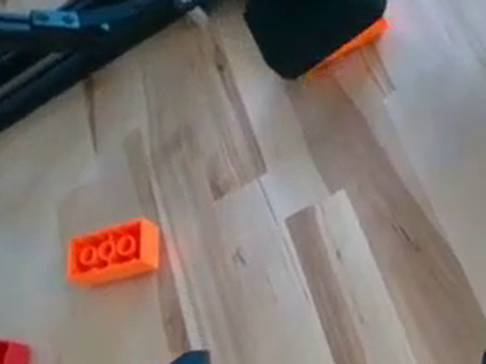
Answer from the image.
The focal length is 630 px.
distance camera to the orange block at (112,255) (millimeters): 431
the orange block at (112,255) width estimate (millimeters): 38
